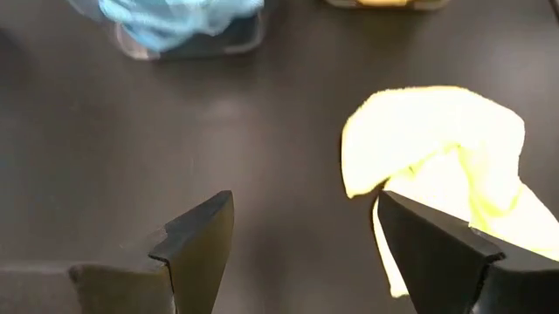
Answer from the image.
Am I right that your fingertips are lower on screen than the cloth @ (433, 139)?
yes

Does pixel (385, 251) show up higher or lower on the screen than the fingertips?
lower

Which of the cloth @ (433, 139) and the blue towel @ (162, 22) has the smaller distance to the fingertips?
the cloth

